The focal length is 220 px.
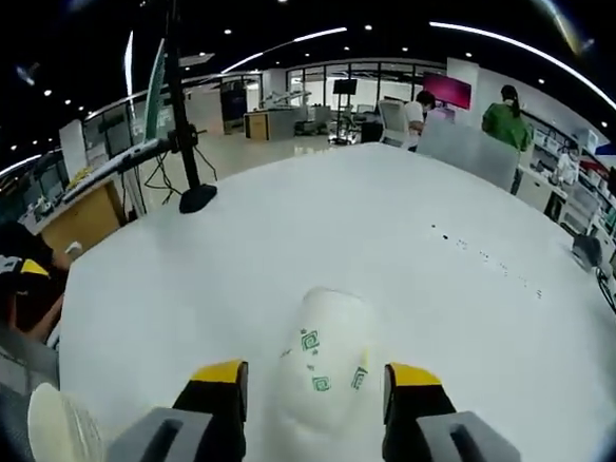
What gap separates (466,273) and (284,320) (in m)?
0.252

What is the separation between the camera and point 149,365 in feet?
0.483

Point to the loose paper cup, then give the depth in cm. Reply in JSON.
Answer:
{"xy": [324, 361], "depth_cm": 11.2}

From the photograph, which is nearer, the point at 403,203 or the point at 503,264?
the point at 503,264

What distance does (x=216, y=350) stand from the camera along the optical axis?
6.77 inches

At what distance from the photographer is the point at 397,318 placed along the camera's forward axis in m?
0.201

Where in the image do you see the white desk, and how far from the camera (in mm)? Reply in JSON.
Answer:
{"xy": [324, 229], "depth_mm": 336}

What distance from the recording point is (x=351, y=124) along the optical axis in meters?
4.598

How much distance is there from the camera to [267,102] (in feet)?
15.080

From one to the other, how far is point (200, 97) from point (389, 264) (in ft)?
21.294

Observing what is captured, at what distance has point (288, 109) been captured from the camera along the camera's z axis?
4.514 meters

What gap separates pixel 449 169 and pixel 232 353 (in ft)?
2.906

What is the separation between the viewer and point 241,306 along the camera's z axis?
0.712 ft

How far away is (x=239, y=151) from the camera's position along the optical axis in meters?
4.141

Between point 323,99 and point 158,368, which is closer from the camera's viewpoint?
point 158,368

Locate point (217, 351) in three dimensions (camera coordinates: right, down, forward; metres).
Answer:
(-0.085, 0.108, 0.171)

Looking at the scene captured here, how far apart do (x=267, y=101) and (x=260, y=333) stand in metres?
5.516

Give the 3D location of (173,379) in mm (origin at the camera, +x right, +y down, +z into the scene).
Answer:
(-125, 129, 141)

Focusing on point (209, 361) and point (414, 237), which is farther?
point (414, 237)
